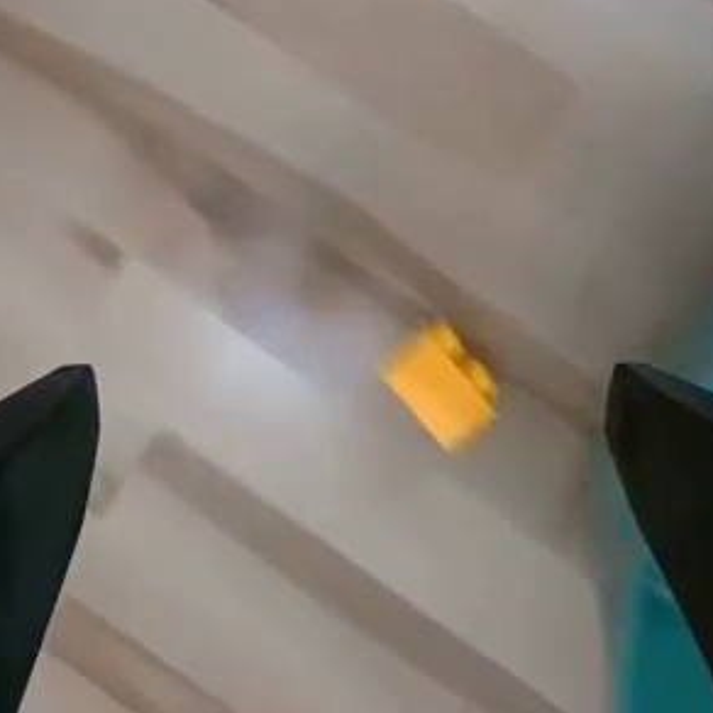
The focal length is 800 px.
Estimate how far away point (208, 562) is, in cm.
28.8
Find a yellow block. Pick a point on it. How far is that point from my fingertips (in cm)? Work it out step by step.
Where the fingertips would meet: pixel (374, 406), depth ~ 10.9 cm
Yellow block: pixel (443, 384), depth ~ 23.8 cm
Forward = object depth - fingertip depth = 23.8 - 10.9 = 12.9 cm
Right of the fingertips ~ 3.3 cm
Down from the fingertips ~ 1.6 cm
Total distance = sqrt(forward**2 + right**2 + down**2) = sqrt(12.9**2 + 3.3**2 + 1.6**2) = 13.4 cm
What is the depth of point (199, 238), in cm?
27.8
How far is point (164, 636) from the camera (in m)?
0.292
